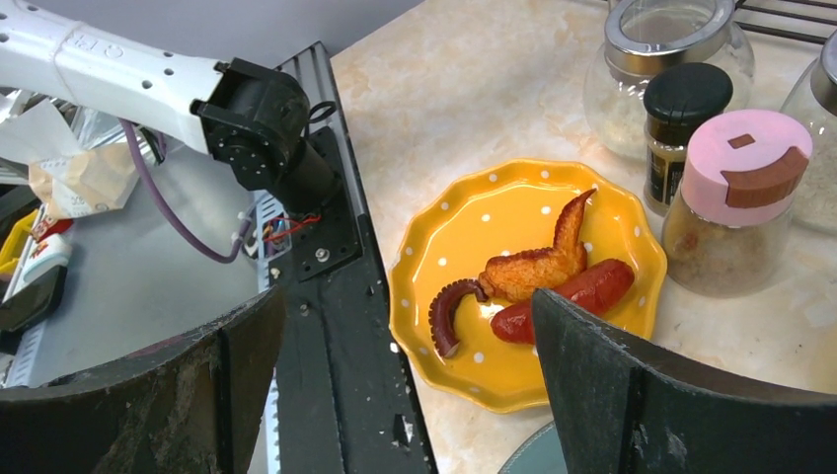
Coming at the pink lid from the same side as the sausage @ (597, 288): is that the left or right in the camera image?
Left

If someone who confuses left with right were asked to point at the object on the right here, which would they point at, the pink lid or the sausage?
The sausage

